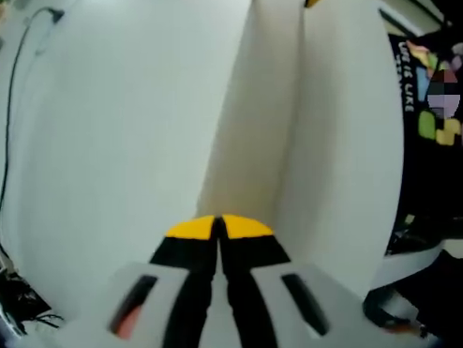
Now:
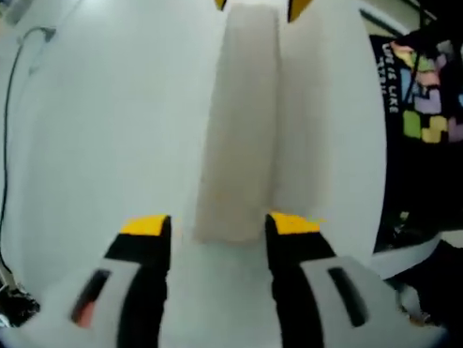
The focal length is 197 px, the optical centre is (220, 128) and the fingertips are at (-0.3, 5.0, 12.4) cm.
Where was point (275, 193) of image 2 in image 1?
[282, 194]
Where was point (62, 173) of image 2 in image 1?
[63, 161]
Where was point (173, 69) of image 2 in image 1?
[186, 57]
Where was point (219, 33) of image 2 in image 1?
[236, 24]
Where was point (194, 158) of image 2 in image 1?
[205, 152]
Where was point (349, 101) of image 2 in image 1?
[368, 96]
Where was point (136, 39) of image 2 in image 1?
[147, 25]
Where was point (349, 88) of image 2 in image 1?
[368, 82]
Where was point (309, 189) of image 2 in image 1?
[320, 189]
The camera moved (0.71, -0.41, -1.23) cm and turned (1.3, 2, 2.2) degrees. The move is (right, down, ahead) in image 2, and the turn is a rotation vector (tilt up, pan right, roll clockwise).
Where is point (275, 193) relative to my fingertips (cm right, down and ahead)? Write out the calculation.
Same point in image 1: (282, 194)
Lens distortion: too large to triangulate
Depth: about 16.0 cm
Right of the camera: about 4.7 cm
Down from the camera: about 5.7 cm
Offset = (right, down, depth) - fingertips = (4.7, 5.7, 16.0) - (-0.3, 5.0, 12.4) = (5.0, 0.7, 3.6) cm
Between the fingers? no
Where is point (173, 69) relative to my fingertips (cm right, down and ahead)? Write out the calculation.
Same point in image 1: (186, 57)
Lens distortion: small
With the camera's turn undone = (186, 57) rotated by (-1.3, -2, -2.2) degrees = (177, 63)
Disparity in y = 63 - 69 = -6 px, too small to triangulate
Depth: about 20.5 cm
Right of the camera: about -5.2 cm
Down from the camera: about -6.4 cm
Offset = (right, down, depth) - fingertips = (-5.2, -6.4, 20.5) - (-0.3, 5.0, 12.4) = (-4.9, -11.4, 8.1) cm
Between the fingers? no
